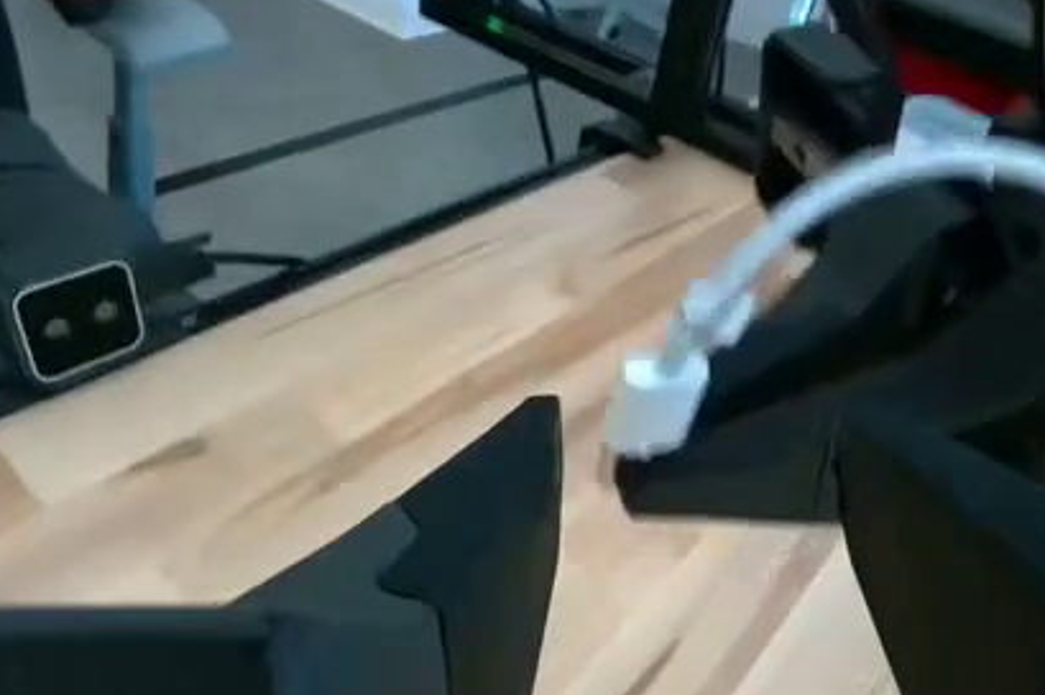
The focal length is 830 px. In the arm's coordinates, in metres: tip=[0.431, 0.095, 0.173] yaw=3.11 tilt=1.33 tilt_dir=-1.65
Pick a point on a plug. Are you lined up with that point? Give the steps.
Plug: at (657, 402)
Spot straight below the gripper: below the image
Gap right in the image ≈ -0.003 m
Gap up in the image ≈ 0.023 m
Image right, in the arm's axes = (cos(yaw), sin(yaw)) = (cos(3.11), sin(3.11)) = (-1.000, 0.032)
Image up, in the arm's axes = (-sin(yaw), cos(yaw)) = (-0.032, -1.000)
Move = gap right × image right + gap up × image up = -0.003 × (-1.000, 0.032) + 0.023 × (-0.032, -1.000) = (0.002, -0.023) m
Goal = tip + move = (0.431, 0.095) + (0.002, -0.023) = (0.433, 0.072) m
Distance to move = √(0.002² + (-0.023)²) = 0.023 m
Lined up (within 0.02 m)? 0.023 ≥ 0.02, so no
